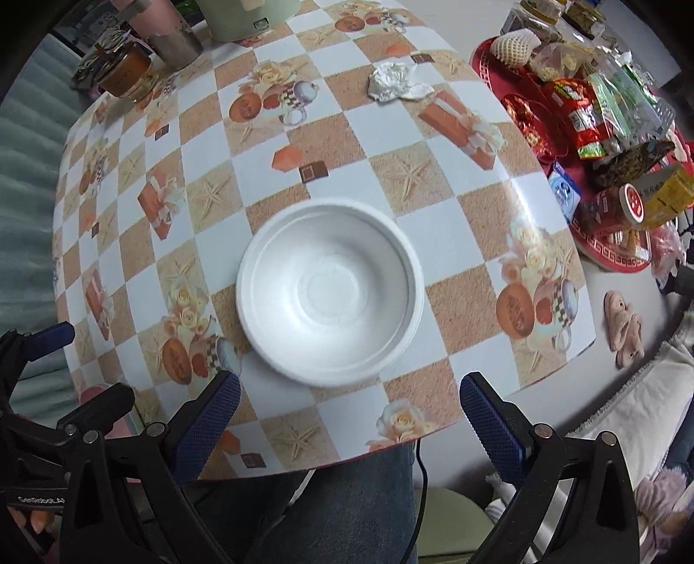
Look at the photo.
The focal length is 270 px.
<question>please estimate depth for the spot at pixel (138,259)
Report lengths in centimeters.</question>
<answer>24.0 cm, roughly.</answer>
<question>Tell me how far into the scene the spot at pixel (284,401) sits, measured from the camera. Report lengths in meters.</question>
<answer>Somewhere near 0.226 m.</answer>
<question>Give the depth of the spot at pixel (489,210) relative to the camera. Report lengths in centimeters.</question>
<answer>That's 20.8 cm.</answer>
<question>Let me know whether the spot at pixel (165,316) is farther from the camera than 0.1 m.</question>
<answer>Yes</answer>
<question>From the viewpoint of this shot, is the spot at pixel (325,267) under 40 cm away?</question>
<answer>Yes</answer>
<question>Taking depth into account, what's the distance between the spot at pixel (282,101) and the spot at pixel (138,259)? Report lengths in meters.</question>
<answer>Roughly 0.243 m in a straight line.</answer>
